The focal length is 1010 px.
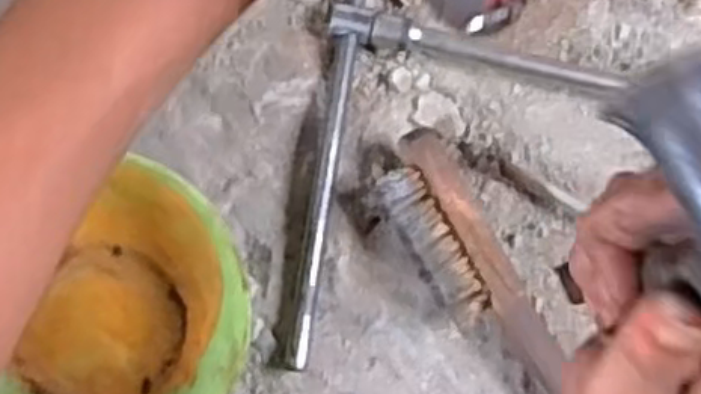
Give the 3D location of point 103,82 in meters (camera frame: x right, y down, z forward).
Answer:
(-0.072, -0.033, 0.292)

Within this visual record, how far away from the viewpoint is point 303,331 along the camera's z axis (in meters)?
0.617

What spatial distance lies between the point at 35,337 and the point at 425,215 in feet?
0.829

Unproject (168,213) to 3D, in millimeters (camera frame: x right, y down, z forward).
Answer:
(-112, 10, 620)

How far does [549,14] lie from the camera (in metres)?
0.657

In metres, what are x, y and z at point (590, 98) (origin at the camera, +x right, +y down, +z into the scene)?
(0.155, -0.063, 0.650)

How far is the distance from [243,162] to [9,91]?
0.363m

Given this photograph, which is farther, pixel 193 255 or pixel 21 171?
pixel 193 255

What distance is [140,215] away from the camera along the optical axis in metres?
0.632

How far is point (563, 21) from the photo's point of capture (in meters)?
0.657

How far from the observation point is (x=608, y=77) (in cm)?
65.0

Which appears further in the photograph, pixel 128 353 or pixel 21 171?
pixel 128 353

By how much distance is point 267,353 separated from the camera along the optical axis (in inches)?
24.60

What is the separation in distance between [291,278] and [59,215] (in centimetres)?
33.2

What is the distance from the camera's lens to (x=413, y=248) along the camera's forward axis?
61.1 centimetres

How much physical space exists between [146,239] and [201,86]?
0.104 metres

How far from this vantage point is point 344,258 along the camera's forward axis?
0.633m

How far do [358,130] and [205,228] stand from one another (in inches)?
4.73

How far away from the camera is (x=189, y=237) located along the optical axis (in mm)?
617

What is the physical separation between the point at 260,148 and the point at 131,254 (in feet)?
0.348
